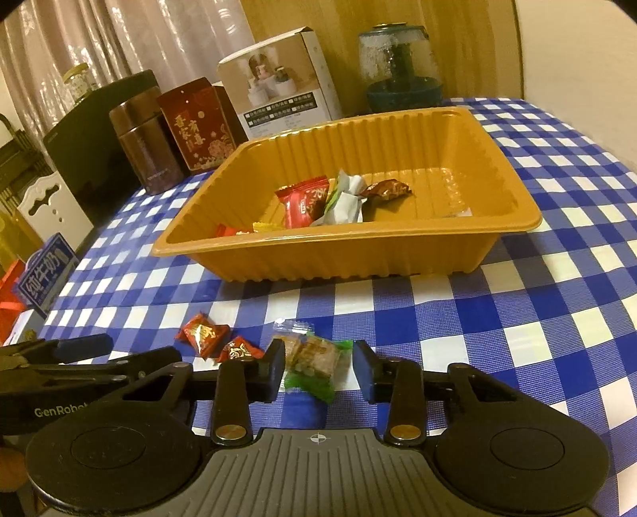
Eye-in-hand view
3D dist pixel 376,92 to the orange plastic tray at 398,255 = 33.6 cm
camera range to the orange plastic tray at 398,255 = 18.5 cm
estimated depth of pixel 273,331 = 20.4 cm
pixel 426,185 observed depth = 28.3 cm
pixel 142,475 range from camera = 3.8 cm
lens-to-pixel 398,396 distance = 7.1 cm
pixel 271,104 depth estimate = 37.6 cm
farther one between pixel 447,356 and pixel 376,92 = Pixel 376,92
